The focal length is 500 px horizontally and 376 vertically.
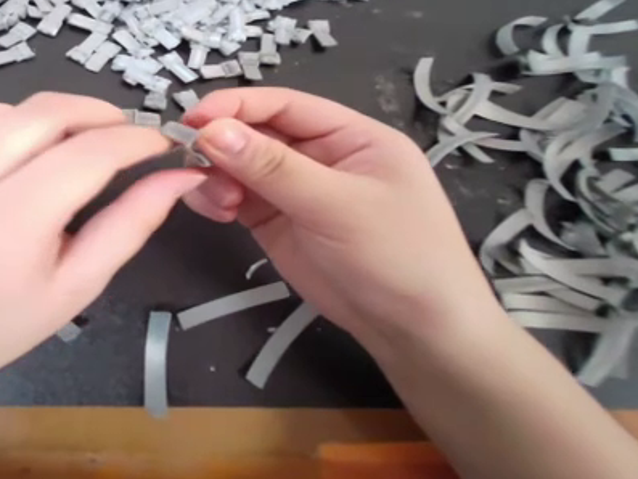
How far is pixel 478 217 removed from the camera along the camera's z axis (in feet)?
1.142

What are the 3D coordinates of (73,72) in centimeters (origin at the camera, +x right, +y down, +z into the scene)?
(-12.5, -11.6, 24.4)

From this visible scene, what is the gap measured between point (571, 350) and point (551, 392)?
14.5 cm

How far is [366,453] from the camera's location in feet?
0.999

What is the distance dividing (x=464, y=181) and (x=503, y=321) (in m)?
0.163

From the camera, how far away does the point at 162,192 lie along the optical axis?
5.94 inches

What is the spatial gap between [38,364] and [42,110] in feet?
0.569

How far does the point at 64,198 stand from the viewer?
125mm

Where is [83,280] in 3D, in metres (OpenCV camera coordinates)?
(-0.064, 0.019, 0.144)

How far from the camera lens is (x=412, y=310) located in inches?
7.41

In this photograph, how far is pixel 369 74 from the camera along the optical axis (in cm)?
33.2

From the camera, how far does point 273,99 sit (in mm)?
173

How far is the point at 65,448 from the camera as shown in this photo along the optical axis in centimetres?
23.8

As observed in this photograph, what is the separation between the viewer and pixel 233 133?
0.497ft

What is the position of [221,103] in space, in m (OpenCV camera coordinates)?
(-0.027, -0.057, 0.165)
